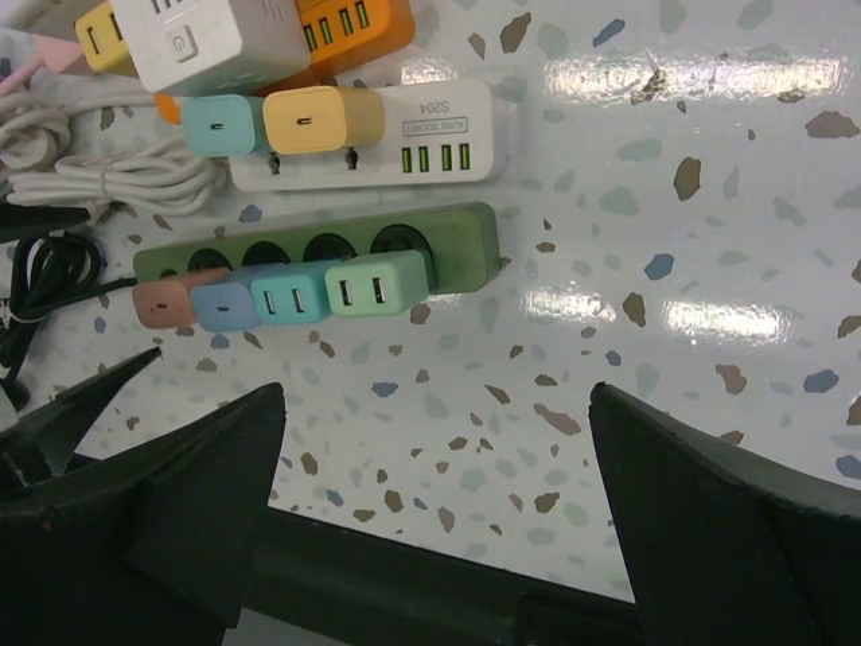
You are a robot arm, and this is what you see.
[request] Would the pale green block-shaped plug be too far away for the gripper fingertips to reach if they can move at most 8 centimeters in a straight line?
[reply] yes
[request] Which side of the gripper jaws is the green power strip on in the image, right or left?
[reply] right
